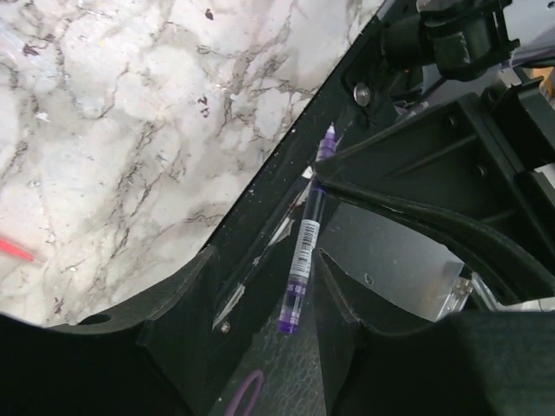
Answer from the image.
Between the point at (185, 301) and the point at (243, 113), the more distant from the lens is the point at (243, 113).
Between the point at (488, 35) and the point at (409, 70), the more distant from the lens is the point at (409, 70).
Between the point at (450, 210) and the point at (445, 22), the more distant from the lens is the point at (445, 22).
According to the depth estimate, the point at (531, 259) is 13.8 cm from the camera.
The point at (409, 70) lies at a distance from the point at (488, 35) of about 15.9 cm.
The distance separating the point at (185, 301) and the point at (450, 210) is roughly 13.1 cm.
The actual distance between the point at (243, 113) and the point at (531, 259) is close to 28.7 cm.
